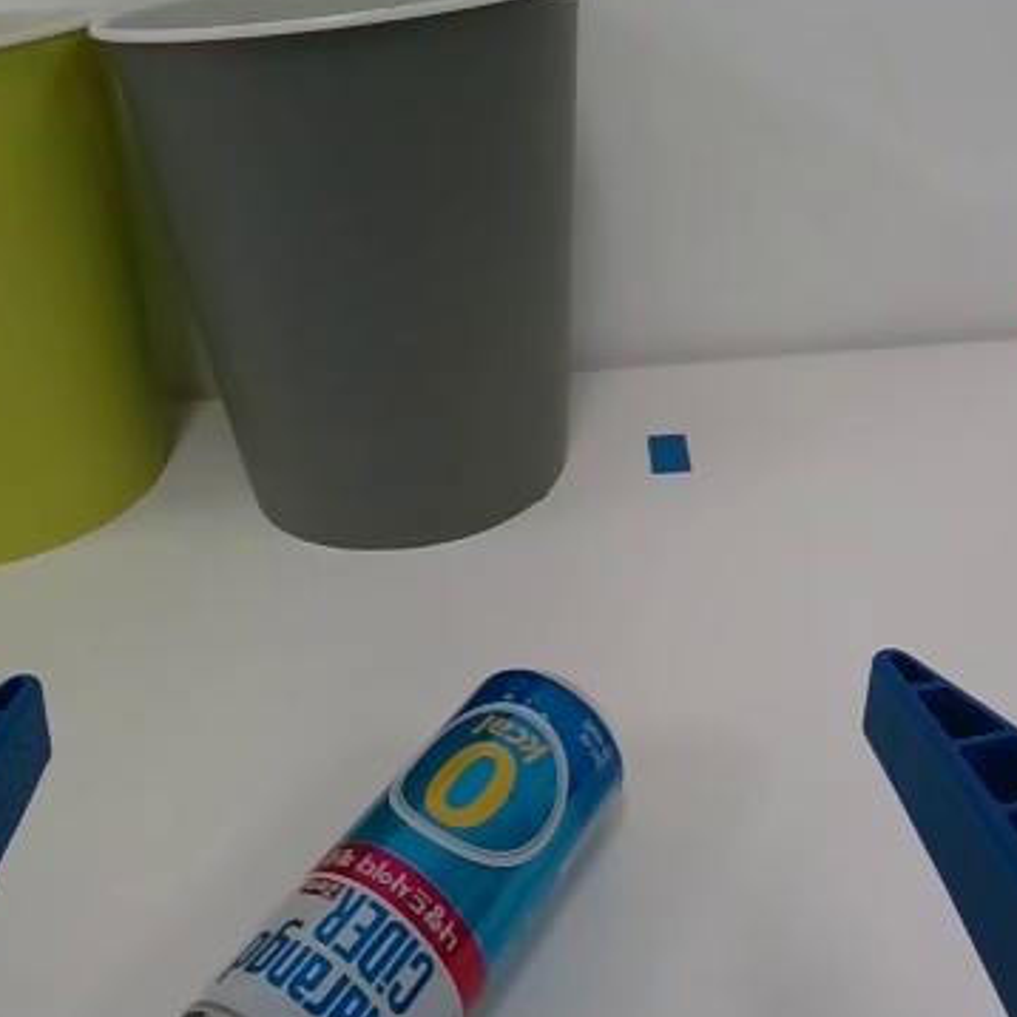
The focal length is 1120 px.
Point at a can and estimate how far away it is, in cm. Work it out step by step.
Pixel: (416, 916)
Opposite edges: (333, 849), (492, 991)
Apparent span = sqrt((492 - 333)^2 + (991 - 849)^2) = 213 px
True span ≈ 5.3 cm
Distance = focal length * true span / apparent span = 1120 * 5.3 / 213 = 27.9 cm
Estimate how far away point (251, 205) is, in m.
0.417
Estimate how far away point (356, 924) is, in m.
0.261
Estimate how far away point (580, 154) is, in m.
0.595
